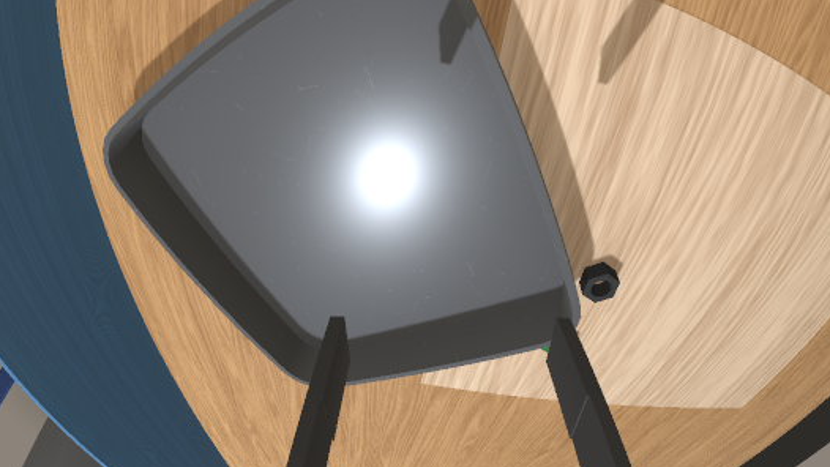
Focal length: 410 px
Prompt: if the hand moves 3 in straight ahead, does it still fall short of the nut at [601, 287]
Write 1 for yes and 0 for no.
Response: 1

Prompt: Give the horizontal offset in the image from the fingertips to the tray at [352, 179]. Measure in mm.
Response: left: 56

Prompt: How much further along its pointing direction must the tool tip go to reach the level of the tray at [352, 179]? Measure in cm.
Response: 13

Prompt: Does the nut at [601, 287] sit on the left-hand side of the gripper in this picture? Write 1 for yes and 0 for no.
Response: 0

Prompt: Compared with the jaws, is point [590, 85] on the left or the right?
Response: right

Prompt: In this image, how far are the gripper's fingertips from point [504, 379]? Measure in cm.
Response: 26

